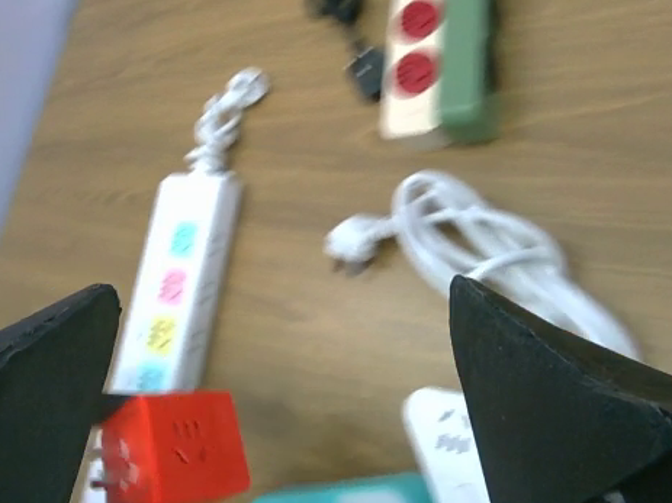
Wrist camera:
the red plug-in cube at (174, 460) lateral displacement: 6 centimetres left.
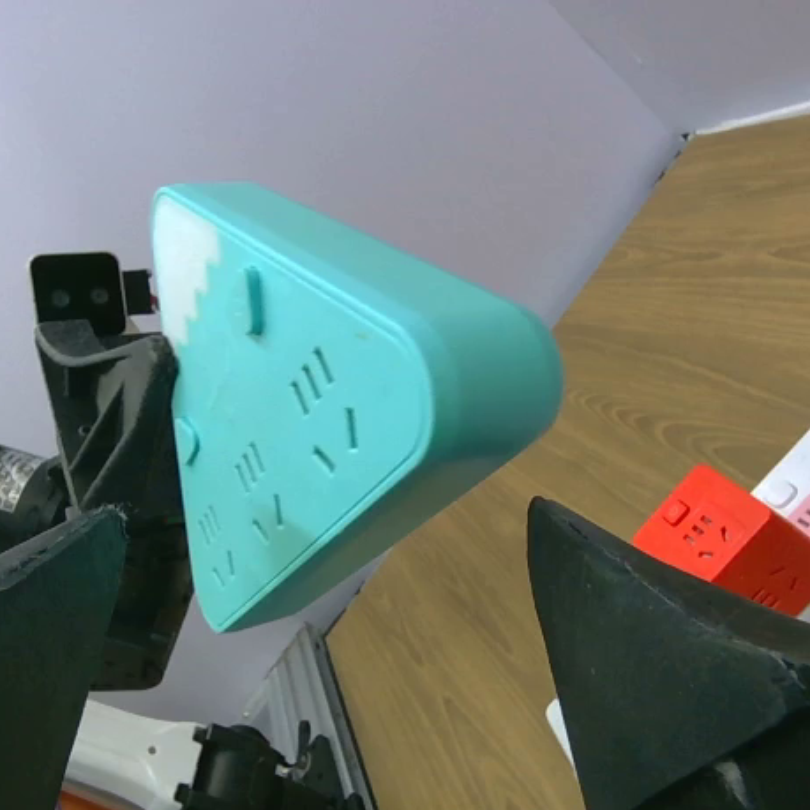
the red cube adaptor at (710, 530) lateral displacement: 19 centimetres right.
